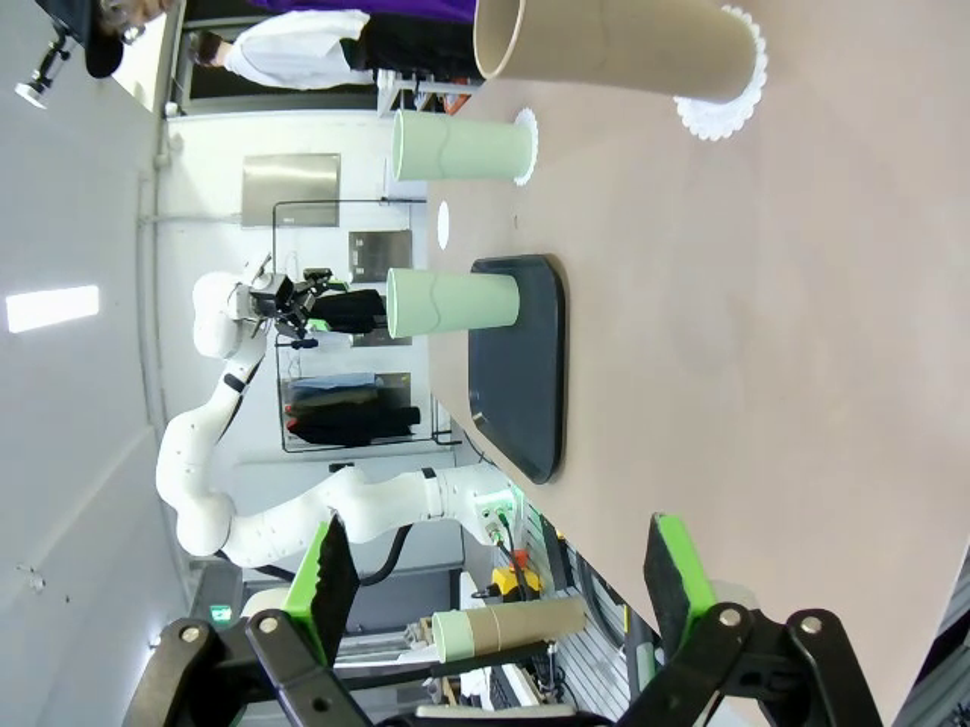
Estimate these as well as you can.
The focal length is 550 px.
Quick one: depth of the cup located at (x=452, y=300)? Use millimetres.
The depth is 649 millimetres.
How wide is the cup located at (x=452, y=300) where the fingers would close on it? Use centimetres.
My estimate is 7.2 centimetres.
